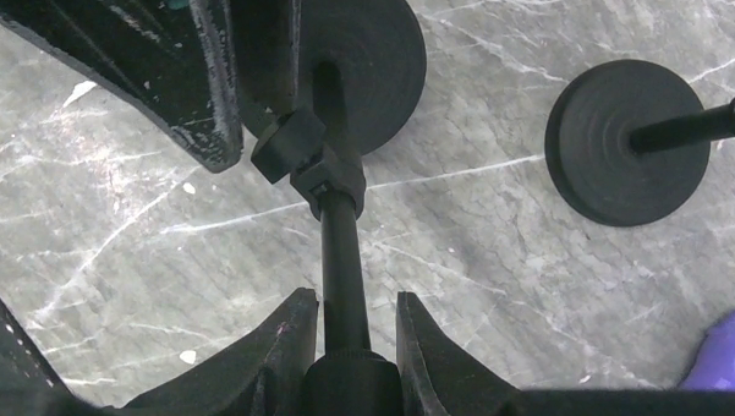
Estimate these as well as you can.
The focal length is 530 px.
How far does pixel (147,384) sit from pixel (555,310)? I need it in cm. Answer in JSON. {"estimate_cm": 27.1}
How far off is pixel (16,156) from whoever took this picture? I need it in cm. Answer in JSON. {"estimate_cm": 32.8}
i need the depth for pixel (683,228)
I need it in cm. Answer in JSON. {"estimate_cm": 36.1}
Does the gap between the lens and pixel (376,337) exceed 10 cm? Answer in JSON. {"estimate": true}
